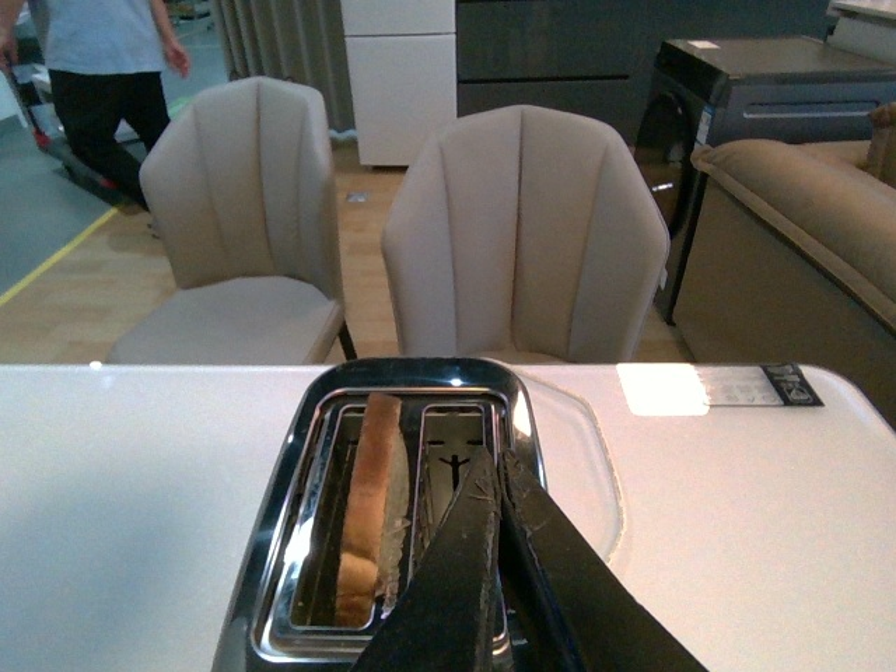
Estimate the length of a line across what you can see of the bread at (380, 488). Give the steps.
Real span ≈ 11.8 cm
Edges: (359, 626), (394, 397)
Span in the image = sqrt((394 - 359)^2 + (626 - 397)^2) = 232 px
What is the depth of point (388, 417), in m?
0.304
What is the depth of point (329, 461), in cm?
33.2
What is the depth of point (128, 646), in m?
0.430
